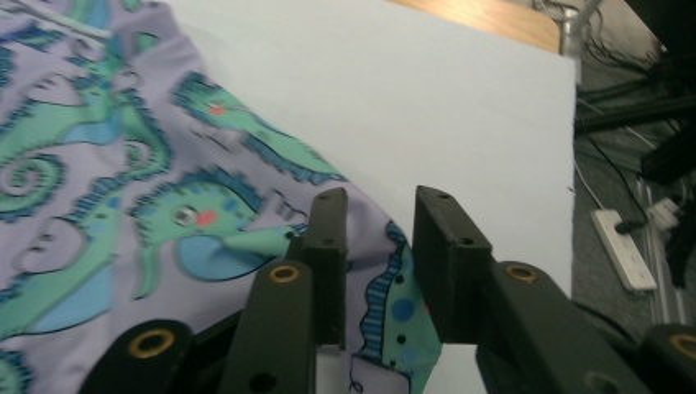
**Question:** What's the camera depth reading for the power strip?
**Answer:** The distance from the camera to the power strip is 82.3 centimetres.

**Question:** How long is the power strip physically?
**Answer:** The length of the power strip is about 20.2 centimetres.

